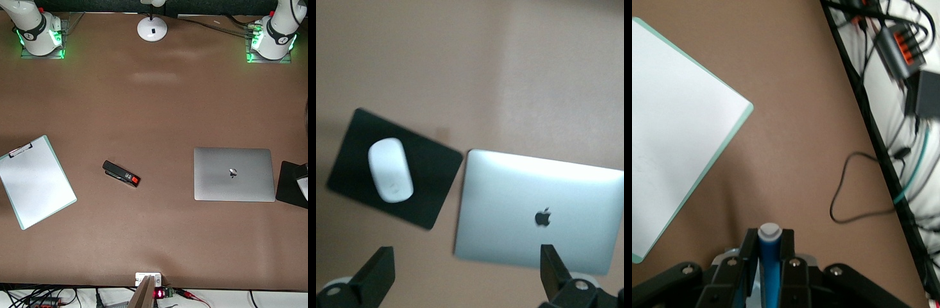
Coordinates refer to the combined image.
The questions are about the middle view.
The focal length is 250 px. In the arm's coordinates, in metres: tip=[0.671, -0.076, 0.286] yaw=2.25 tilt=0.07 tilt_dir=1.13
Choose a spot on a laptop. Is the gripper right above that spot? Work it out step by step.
Laptop: at (541, 208)
Where the gripper would land: (473, 168)
Gap right in the image ≈ 0.123 m
Gap up in the image ≈ -0.080 m
Image right, in the arm's axes = (cos(yaw), sin(yaw)) = (cos(2.25), sin(2.25)) = (-0.628, 0.778)
Image up, in the arm's axes = (-sin(yaw), cos(yaw)) = (-0.778, -0.628)
Move = gap right × image right + gap up × image up = 0.123 × (-0.628, 0.778) + (-0.080) × (-0.778, -0.628) = (-0.015, 0.146) m
New position = tip + move = (0.671, -0.076) + (-0.015, 0.146) = (0.656, 0.070) m
Distance to move = √((-0.015)² + 0.146²) = 0.147 m
Lined up (within 0.02 m)? 0.147 ≥ 0.02, so no
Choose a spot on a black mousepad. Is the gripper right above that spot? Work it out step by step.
Black mousepad: at (431, 186)
Where the gripper would land: (473, 168)
Gap right in the image ≈ -0.078 m
Gap up in the image ≈ -0.033 m
Image right, in the arm's axes = (cos(yaw), sin(yaw)) = (cos(2.25), sin(2.25)) = (-0.628, 0.778)
Image up, in the arm's axes = (-sin(yaw), cos(yaw)) = (-0.778, -0.628)
Move = gap right × image right + gap up × image up = -0.078 × (-0.628, 0.778) + (-0.033) × (-0.778, -0.628) = (0.075, -0.040) m
New position = tip + move = (0.671, -0.076) + (0.075, -0.040) = (0.746, -0.116) m
Distance to move = √(0.075² + (-0.040)²) = 0.085 m
Lined up (within 0.02 m)? 0.085 ≥ 0.02, so no
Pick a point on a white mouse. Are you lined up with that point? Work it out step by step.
White mouse: at (390, 169)
Where the gripper would land: (473, 168)
Gap right in the image ≈ -0.142 m
Gap up in the image ≈ 0.004 m
Image right, in the arm's axes = (cos(yaw), sin(yaw)) = (cos(2.25), sin(2.25)) = (-0.628, 0.778)
Image up, in the arm's axes = (-sin(yaw), cos(yaw)) = (-0.778, -0.628)
Move = gap right × image right + gap up × image up = -0.142 × (-0.628, 0.778) + 0.004 × (-0.778, -0.628) = (0.086, -0.113) m
New position = tip + move = (0.671, -0.076) + (0.086, -0.113) = (0.757, -0.189) m
Distance to move = √(0.086² + (-0.113)²) = 0.142 m
Lined up (within 0.02 m)? 0.142 ≥ 0.02, so no
